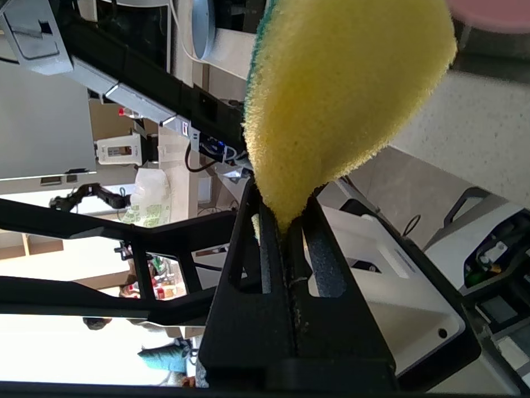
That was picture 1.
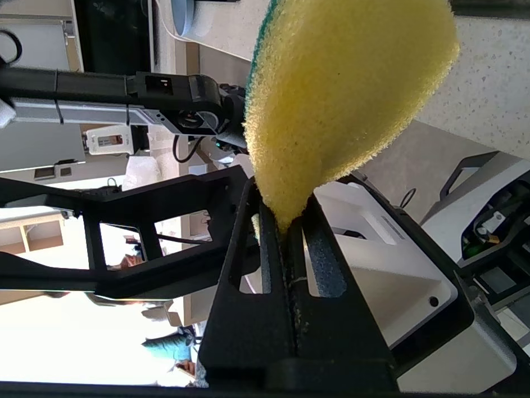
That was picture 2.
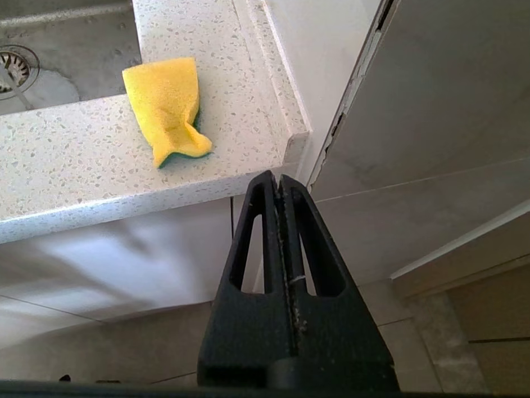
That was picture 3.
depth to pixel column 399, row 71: 19.7 centimetres.
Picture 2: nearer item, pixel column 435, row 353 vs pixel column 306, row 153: Pixel column 306, row 153.
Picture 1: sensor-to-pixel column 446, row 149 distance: 39.9 centimetres.
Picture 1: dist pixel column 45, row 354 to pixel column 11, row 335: 40.1 centimetres.
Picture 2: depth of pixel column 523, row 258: 91.6 centimetres.
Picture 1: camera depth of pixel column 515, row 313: 91.5 centimetres.
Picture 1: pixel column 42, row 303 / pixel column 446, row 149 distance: 39.8 centimetres.
